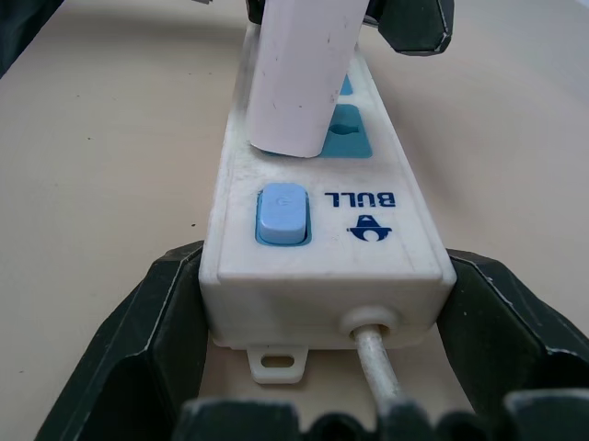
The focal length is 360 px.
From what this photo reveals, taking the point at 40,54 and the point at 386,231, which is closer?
the point at 386,231

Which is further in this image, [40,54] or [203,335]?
[40,54]

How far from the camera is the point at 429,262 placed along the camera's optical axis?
7.9 centimetres

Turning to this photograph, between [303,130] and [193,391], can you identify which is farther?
[303,130]

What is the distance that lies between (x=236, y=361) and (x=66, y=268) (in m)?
0.060

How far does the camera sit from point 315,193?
0.095 metres

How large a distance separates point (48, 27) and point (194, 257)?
0.235m

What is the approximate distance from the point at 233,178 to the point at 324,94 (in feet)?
0.107

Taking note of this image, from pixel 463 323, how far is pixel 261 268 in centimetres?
4.5

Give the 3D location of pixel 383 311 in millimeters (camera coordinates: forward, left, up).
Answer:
(82, -21, -21)

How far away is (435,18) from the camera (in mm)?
109

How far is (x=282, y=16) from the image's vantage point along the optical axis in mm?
80

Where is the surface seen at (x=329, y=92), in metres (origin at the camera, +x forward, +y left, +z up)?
(0.091, -0.010, 0.032)

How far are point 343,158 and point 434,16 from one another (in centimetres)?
5.3

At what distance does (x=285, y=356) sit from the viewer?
94mm

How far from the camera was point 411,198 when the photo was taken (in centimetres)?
9.4

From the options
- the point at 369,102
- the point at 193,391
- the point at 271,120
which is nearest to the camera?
the point at 193,391

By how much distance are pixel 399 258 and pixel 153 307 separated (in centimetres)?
5.1

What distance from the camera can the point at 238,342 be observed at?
0.089 m

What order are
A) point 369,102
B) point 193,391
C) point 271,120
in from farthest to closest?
point 369,102, point 271,120, point 193,391

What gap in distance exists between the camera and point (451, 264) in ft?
0.264

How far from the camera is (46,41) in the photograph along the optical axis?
21.4 cm

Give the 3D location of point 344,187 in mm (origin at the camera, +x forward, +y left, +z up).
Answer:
(97, -15, 9)
